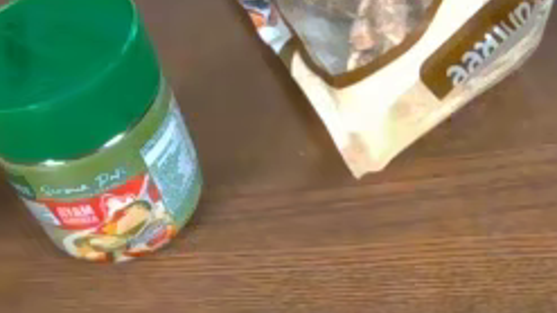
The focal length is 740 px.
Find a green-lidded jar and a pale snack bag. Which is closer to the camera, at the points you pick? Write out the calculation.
Green-lidded jar: at (57, 82), depth: about 23.0 cm
Pale snack bag: at (398, 5), depth: about 29.5 cm
Comparison: 23.0 < 29.5
Answer: green-lidded jar
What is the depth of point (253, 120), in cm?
32.1
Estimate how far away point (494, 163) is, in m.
0.280
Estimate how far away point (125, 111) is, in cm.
23.4
